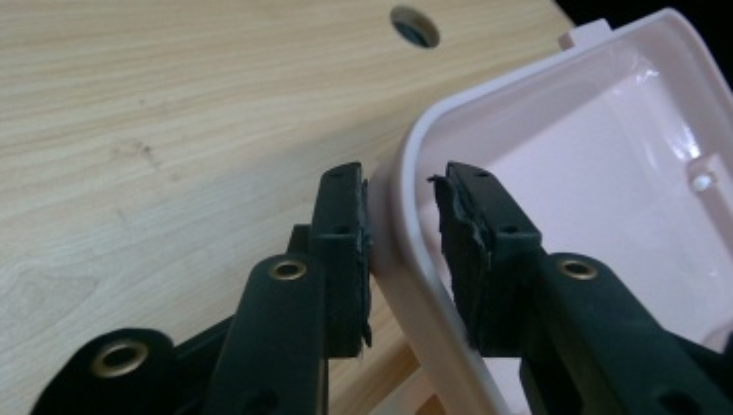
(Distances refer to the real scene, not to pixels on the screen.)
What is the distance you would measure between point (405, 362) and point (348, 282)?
0.552 feet

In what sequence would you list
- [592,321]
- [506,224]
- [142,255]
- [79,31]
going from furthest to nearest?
[79,31], [142,255], [506,224], [592,321]

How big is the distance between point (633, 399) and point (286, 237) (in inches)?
8.08

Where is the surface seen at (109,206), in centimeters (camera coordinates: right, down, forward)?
(-12.1, 0.0, 21.1)

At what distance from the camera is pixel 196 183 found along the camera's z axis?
0.768 ft

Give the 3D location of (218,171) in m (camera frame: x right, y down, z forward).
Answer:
(-0.080, -0.019, 0.243)

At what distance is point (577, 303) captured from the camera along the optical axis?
6.6 centimetres

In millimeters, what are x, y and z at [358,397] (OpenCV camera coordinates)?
(-4, 93, 218)

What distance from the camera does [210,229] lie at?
0.23m

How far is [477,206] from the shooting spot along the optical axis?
0.09 metres

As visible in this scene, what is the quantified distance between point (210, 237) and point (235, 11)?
0.549ft

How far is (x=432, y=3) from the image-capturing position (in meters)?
0.41

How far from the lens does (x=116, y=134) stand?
0.23 metres

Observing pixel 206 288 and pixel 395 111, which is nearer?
pixel 206 288

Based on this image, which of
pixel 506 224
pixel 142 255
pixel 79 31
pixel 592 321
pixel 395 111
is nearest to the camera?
pixel 592 321

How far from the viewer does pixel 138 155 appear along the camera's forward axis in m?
0.23

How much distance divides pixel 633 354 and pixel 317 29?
1.043ft

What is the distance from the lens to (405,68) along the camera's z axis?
350 millimetres

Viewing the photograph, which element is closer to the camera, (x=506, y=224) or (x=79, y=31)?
(x=506, y=224)

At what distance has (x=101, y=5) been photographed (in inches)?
10.27

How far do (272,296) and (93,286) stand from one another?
0.16 metres

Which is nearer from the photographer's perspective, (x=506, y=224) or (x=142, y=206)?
(x=506, y=224)

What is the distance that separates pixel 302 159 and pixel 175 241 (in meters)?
0.09
